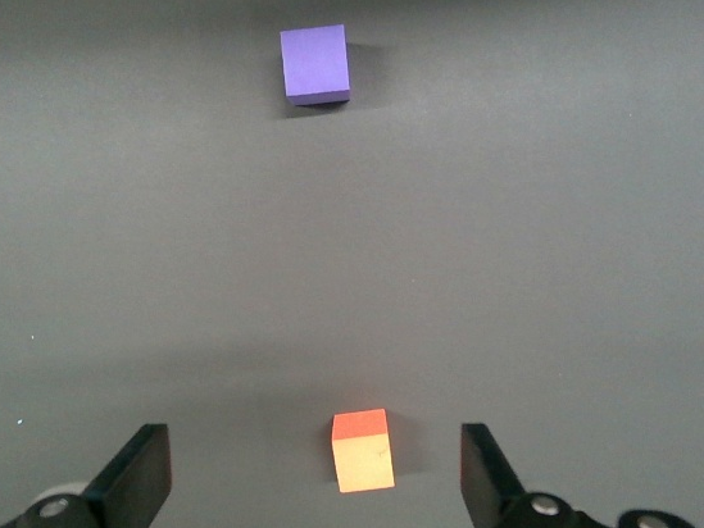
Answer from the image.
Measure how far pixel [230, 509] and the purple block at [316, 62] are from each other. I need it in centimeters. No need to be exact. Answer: 53
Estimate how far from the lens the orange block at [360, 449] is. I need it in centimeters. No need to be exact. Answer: 54
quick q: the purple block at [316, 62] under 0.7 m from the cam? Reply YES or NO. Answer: YES
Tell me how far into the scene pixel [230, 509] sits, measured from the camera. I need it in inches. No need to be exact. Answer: 24
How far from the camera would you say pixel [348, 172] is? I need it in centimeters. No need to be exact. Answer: 54
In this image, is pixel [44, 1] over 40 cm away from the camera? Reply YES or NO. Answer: YES
